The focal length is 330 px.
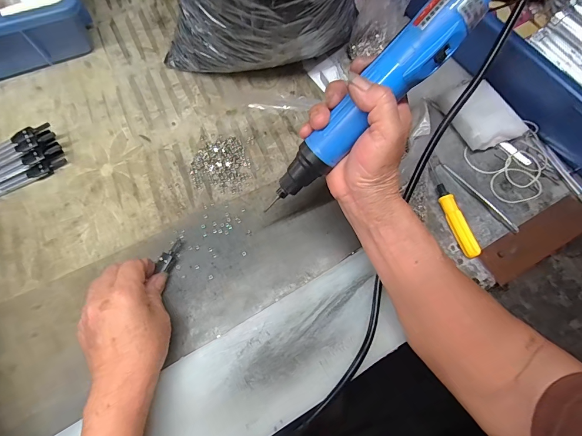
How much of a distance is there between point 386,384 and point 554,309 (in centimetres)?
77.8

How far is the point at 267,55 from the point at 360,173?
0.202m

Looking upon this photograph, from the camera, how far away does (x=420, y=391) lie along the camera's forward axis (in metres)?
0.378

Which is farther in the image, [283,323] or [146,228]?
[146,228]

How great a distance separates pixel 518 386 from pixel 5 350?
1.450 feet

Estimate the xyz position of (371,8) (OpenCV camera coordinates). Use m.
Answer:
(0.093, -0.243, 0.387)

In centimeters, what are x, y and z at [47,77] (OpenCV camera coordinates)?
(-30.7, -17.7, 42.1)

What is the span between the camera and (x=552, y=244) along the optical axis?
1.130 ft

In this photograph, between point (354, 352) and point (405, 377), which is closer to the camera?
point (354, 352)

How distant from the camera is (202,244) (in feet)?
1.153

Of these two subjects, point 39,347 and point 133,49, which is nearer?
point 39,347

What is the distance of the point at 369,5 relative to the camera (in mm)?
384

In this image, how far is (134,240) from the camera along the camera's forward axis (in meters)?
0.354

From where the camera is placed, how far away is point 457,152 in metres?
0.389

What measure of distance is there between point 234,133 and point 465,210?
277mm

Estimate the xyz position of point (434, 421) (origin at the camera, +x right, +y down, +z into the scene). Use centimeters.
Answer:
(15.8, 22.3, 36.6)

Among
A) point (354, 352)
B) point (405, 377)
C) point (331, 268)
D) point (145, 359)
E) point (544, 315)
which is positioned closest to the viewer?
point (145, 359)

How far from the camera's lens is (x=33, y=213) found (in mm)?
364

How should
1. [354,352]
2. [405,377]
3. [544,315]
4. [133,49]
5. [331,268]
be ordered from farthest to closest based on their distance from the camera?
1. [544,315]
2. [133,49]
3. [405,377]
4. [331,268]
5. [354,352]

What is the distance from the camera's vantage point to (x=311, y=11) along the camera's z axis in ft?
1.052

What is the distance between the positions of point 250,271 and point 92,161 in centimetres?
22.8

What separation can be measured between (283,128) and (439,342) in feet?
0.918

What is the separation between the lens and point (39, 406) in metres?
0.295
